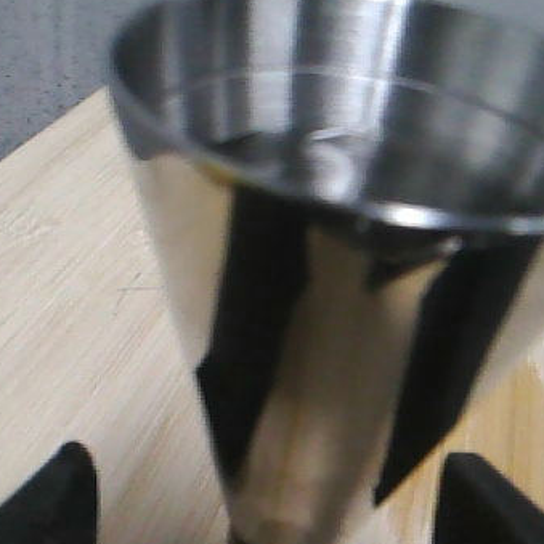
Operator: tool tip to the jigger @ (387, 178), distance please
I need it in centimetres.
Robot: 5.1
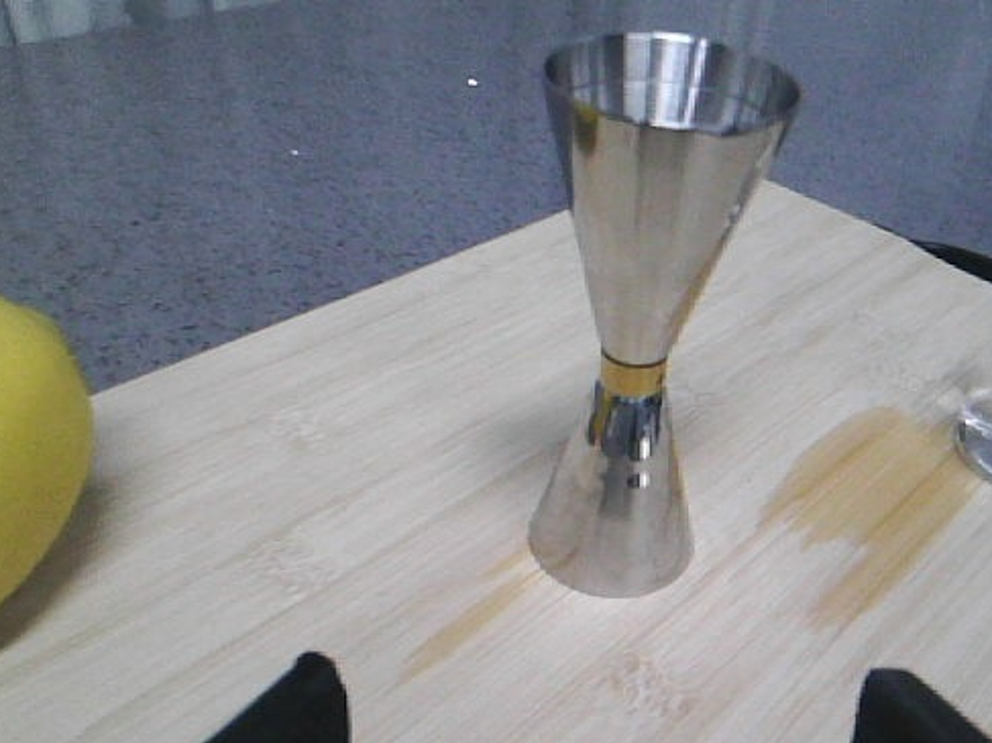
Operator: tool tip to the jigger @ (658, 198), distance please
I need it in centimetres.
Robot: 9.4
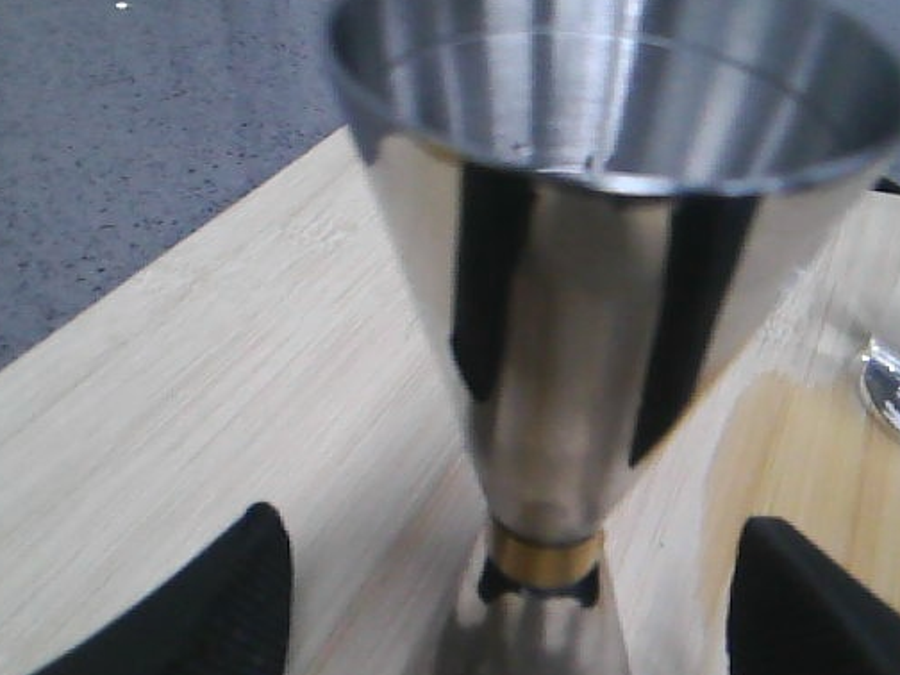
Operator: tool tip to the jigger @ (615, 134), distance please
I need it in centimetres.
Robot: 5.9
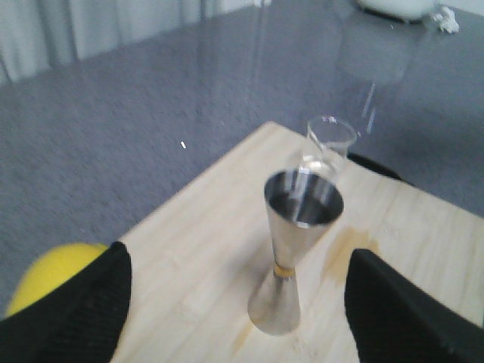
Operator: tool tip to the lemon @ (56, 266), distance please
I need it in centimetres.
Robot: 14.8
